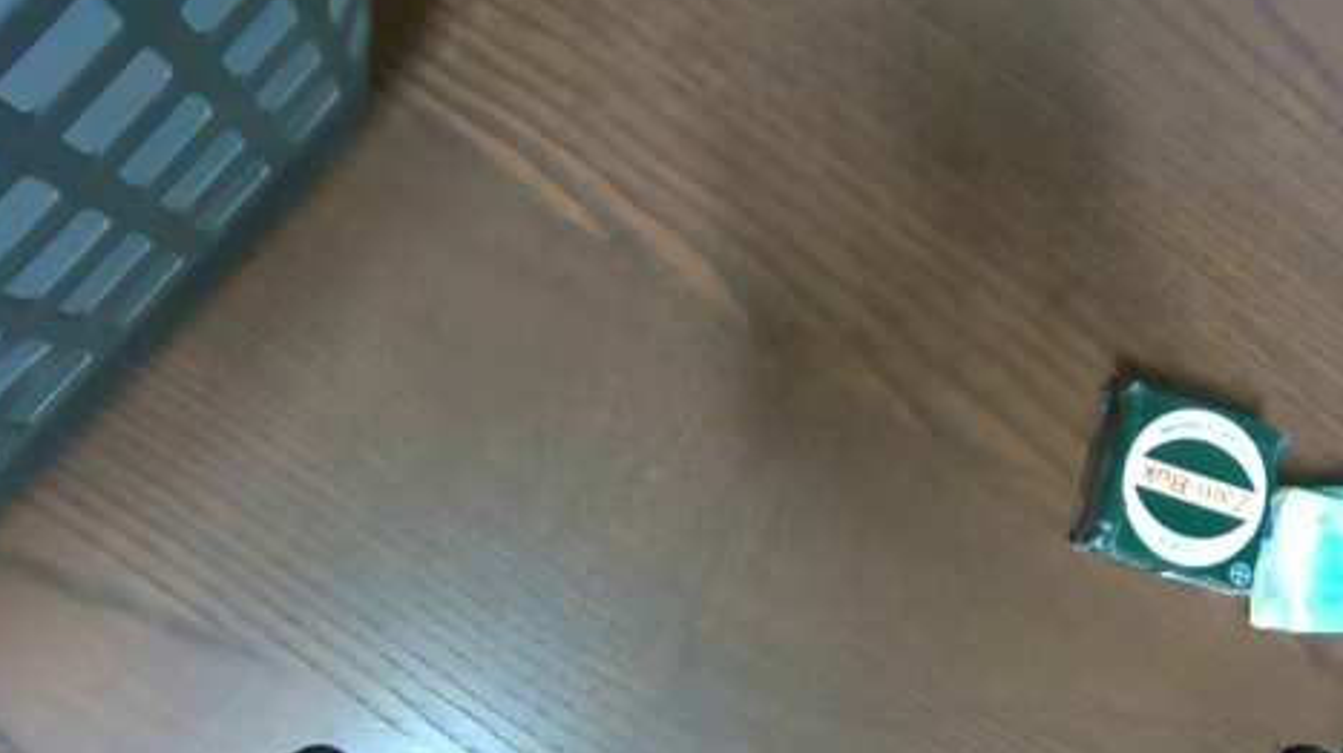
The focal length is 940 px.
1. How wide is the green packet at (1186, 458) from the gripper's point of view?
6.4 cm
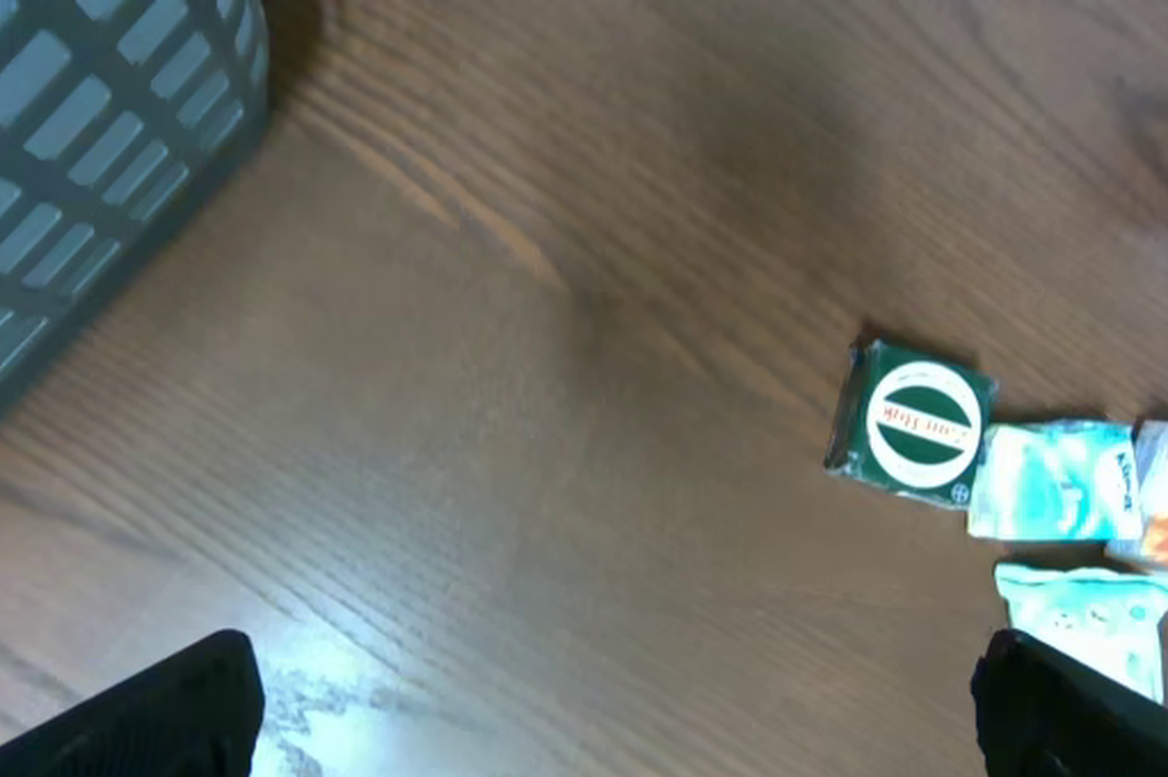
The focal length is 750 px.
2. How wide is the teal packet at (1054, 492) from the gripper's point of view?
5.3 cm
